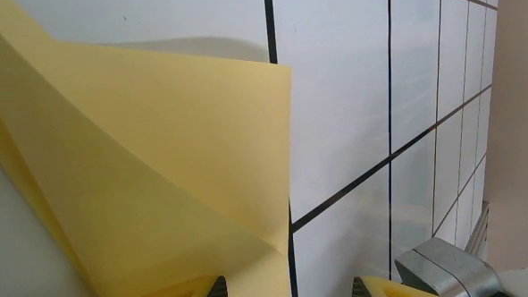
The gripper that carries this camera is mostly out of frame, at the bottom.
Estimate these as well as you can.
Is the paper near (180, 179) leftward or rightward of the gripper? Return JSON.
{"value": "left"}

